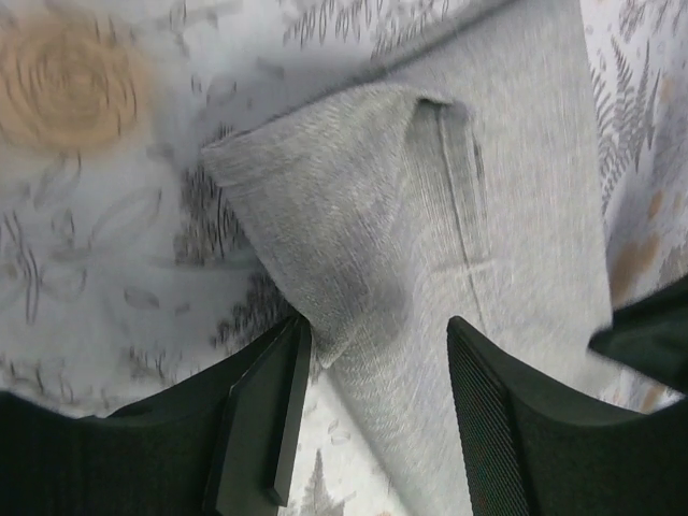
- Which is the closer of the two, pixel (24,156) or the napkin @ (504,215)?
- Pixel (24,156) is closest.
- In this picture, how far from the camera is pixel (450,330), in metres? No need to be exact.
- 0.13 metres, roughly.
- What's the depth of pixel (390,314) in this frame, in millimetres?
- I'd say 165 millimetres.
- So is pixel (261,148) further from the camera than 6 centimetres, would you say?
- yep
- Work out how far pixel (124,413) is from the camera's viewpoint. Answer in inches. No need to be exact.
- Looks like 3 inches.
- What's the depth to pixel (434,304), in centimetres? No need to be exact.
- Roughly 18 centimetres.
